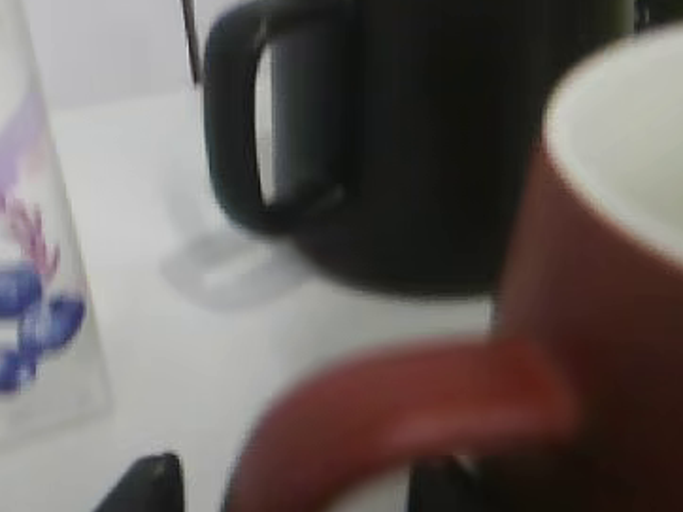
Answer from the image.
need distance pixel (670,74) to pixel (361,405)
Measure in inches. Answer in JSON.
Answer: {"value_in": 2.5}
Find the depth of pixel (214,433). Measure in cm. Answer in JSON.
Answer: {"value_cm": 18.3}
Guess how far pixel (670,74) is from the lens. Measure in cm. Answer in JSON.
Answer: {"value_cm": 12.2}
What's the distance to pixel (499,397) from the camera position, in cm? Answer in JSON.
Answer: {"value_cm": 8.8}
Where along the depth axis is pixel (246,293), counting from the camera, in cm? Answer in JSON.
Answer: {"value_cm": 22.7}
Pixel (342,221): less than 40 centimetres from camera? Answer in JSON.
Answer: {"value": true}
